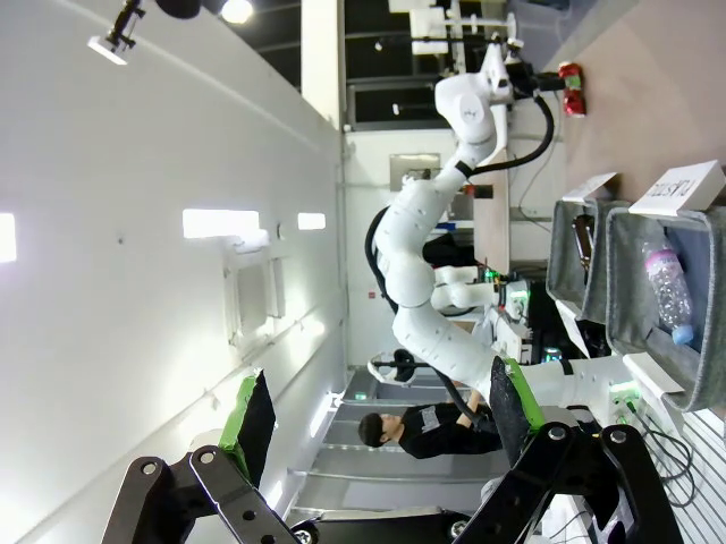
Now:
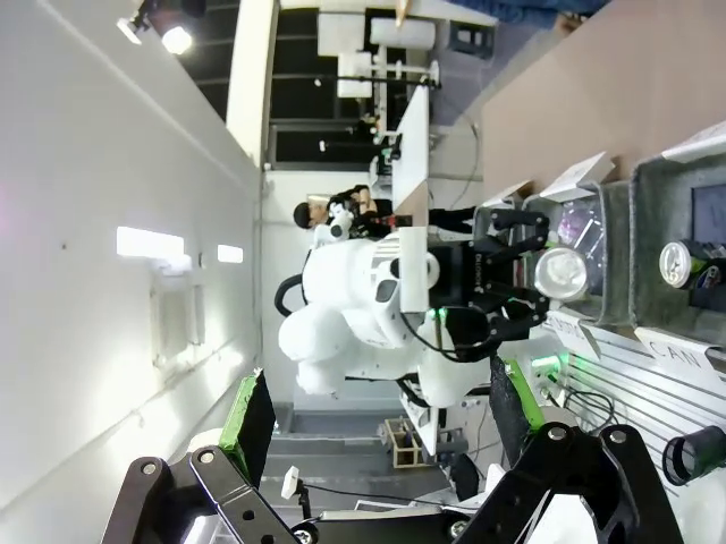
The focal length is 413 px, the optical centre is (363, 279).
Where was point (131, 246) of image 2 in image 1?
[197, 229]
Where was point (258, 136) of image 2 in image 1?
[335, 98]
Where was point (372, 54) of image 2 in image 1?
[445, 9]
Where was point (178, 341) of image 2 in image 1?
[256, 316]
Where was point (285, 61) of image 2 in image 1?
[356, 20]
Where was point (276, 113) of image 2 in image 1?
[352, 74]
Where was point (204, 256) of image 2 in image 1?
[283, 227]
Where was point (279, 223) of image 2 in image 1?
[362, 185]
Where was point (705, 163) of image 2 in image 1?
out of view
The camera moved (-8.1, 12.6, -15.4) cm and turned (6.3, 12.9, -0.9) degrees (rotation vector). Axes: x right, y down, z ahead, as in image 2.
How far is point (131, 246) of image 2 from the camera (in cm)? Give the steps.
Same point in image 1: (197, 229)
Lens distortion: too large to triangulate
Estimated depth ≈ 236.0 cm
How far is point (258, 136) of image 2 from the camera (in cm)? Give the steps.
Same point in image 1: (335, 98)
Lens distortion: too large to triangulate
Estimated depth ≈ 589.1 cm
